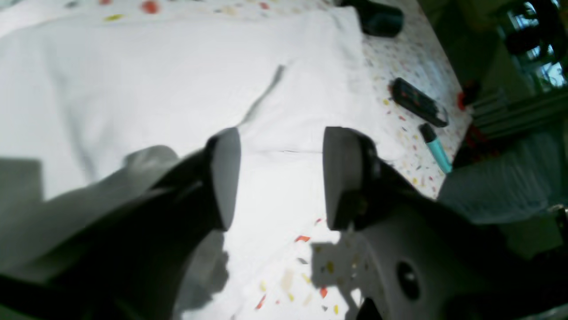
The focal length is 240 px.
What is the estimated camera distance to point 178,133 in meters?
0.186

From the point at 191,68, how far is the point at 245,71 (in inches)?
2.04

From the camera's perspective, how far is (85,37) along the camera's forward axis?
6.68 inches

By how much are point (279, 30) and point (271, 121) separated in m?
0.121

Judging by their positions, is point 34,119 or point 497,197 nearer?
point 34,119

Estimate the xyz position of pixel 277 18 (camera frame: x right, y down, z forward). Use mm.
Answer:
(-14, -173, 288)

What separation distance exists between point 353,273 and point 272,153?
0.152m

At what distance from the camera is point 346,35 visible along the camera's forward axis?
1.036 feet

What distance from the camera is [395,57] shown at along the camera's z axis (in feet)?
1.558

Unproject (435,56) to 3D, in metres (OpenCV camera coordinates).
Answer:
(0.382, -0.276, 0.624)

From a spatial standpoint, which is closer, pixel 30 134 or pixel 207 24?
pixel 30 134

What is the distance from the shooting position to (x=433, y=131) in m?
0.460

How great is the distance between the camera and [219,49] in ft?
0.750

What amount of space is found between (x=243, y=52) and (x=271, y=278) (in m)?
0.215

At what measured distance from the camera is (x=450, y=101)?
1.955 feet

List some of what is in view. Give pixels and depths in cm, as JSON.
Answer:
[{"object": "remote", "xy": [419, 109], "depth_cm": 44.3}, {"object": "T-shirt", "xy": [155, 84], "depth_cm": 18.7}]

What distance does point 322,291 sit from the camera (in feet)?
0.741

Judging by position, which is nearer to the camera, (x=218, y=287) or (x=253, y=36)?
(x=218, y=287)
